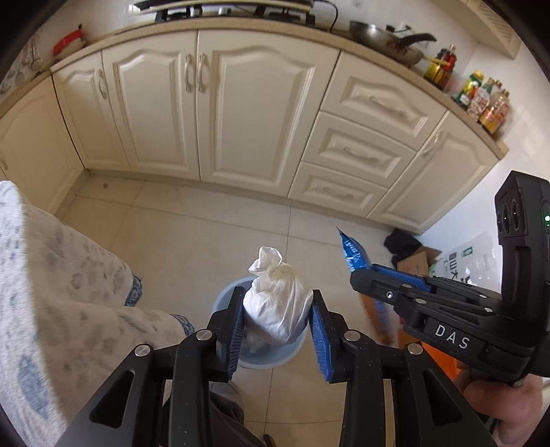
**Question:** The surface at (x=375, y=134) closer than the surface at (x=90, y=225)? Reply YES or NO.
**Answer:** YES

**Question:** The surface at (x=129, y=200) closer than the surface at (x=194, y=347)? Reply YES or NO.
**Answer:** NO

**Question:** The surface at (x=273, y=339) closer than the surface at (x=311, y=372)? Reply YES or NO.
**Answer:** YES

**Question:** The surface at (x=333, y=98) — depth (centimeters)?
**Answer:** Close to 50.3 cm.

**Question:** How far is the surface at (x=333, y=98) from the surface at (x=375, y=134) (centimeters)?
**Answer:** Around 18.3 cm, point to point.

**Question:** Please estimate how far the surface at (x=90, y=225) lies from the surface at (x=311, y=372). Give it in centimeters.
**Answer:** Somewhere around 115.0 cm.

